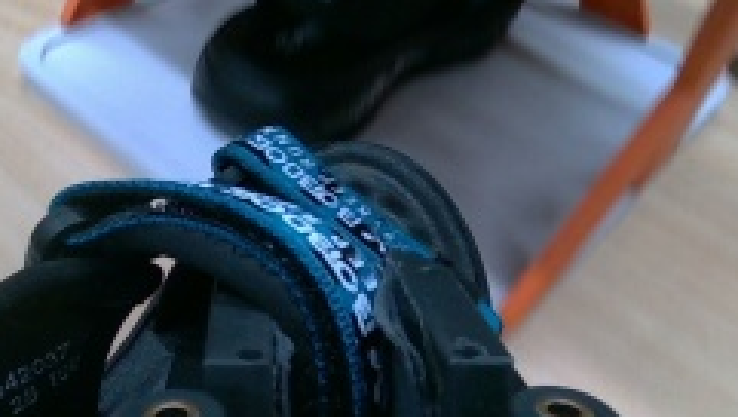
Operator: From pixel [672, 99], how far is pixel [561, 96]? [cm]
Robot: ~13.2 centimetres
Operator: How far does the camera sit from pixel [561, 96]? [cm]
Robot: ~33.1 centimetres
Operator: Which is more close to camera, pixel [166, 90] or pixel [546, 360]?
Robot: Pixel [546, 360]
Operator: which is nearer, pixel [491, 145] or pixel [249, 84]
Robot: Pixel [249, 84]
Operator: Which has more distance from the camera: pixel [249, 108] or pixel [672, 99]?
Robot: Pixel [249, 108]
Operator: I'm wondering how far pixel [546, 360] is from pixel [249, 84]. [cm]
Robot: ~14.6 centimetres
